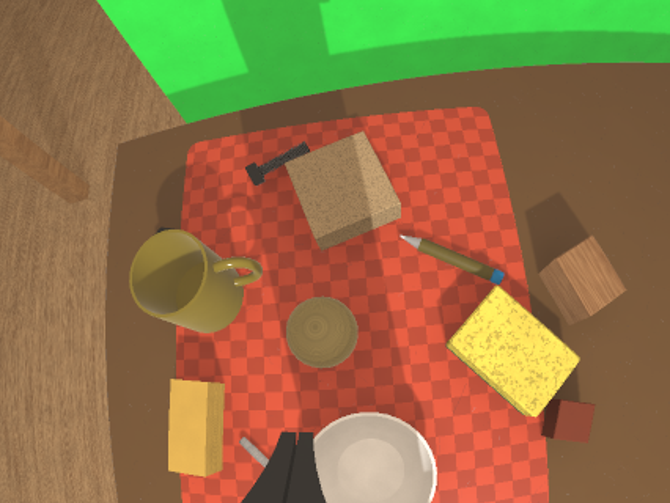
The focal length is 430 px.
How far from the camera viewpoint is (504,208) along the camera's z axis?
444 mm

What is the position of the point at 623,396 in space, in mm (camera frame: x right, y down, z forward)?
(298, 150, 362)

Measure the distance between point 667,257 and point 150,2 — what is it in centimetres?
78.4

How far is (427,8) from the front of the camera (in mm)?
638

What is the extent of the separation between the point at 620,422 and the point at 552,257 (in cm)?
19.2

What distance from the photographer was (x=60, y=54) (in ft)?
6.511

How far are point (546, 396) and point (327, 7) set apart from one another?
24.58 inches

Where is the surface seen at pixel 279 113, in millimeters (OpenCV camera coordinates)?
(-70, -173, 524)

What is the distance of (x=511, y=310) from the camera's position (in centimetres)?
37.3

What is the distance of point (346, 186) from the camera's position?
43.5 cm

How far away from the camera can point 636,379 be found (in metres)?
0.365

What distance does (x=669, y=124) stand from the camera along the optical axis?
1.466 ft

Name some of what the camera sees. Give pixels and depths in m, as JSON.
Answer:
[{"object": "marker", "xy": [456, 260], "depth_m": 0.421}, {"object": "block", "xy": [195, 426], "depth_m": 0.375}, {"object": "sponge", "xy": [513, 352], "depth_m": 0.360}, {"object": "mug", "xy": [180, 277], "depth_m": 0.463}, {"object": "bowl", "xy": [375, 475], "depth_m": 0.375}, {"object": "ball", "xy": [321, 332], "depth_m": 0.364}]

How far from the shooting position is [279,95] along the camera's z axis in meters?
0.817
